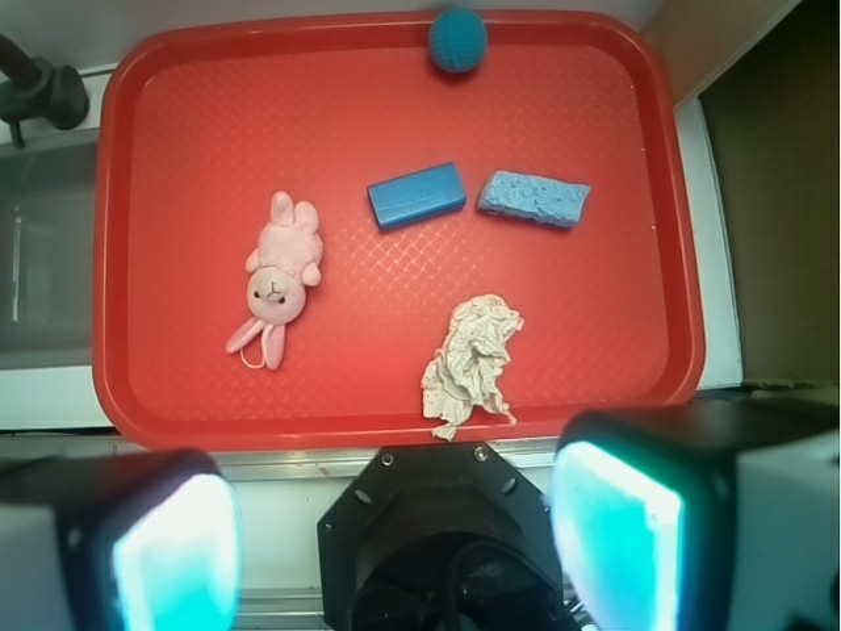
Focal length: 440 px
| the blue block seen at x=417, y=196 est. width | 1.3 inches |
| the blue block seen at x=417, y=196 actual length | 2.5 inches |
